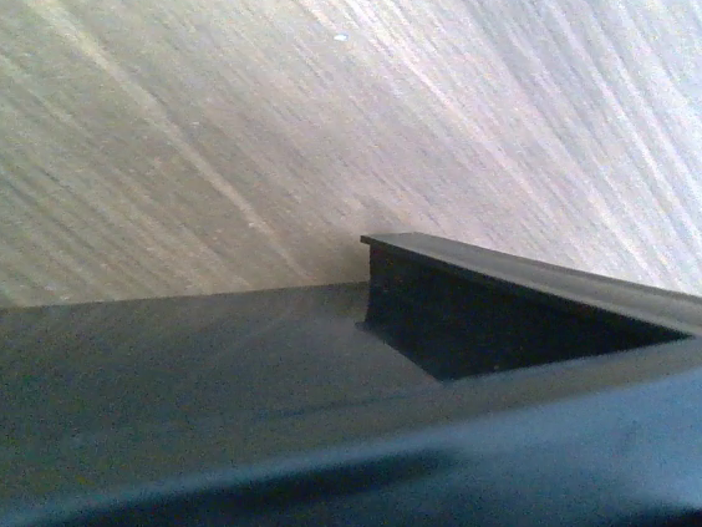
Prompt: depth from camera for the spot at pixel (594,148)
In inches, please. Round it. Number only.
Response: 5

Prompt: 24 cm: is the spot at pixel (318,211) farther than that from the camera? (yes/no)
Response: no

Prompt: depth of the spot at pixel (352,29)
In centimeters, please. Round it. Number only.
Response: 10

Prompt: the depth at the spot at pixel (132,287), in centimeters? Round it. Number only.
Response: 9

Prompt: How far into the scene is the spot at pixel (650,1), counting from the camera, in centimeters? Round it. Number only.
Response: 12

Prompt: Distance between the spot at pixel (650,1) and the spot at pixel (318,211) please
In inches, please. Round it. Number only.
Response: 4

